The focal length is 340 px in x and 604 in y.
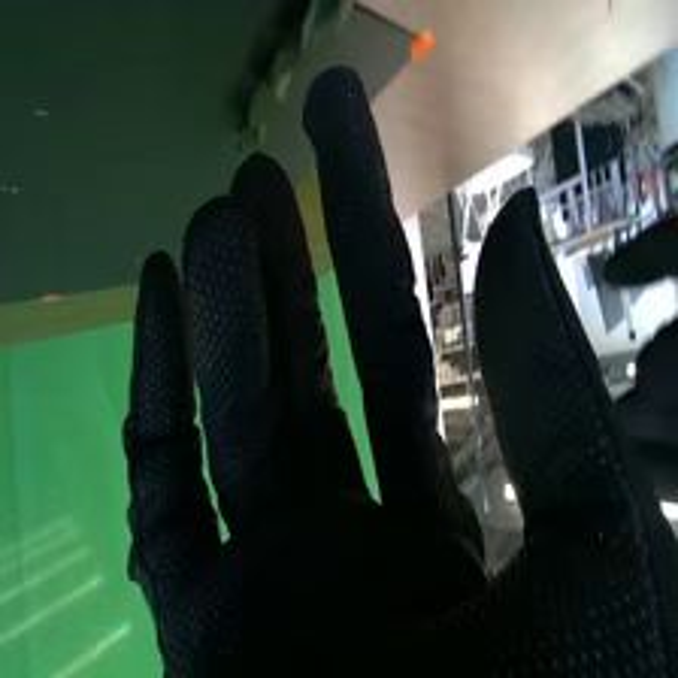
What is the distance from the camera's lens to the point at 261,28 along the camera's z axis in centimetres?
18.2

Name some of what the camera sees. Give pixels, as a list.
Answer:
- green curtain (68, 470)

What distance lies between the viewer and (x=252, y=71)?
20.4 centimetres

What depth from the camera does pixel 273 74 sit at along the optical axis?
20.3cm

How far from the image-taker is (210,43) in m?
0.180
